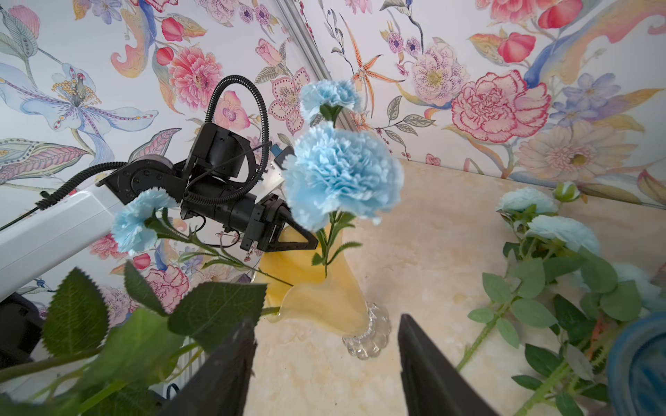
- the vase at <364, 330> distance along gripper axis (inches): 7
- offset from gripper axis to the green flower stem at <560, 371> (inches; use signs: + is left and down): -10, 7
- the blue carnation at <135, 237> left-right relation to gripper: left
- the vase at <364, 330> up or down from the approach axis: down
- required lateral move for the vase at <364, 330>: right
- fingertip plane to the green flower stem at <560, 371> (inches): 4
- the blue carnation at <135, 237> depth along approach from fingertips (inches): 6
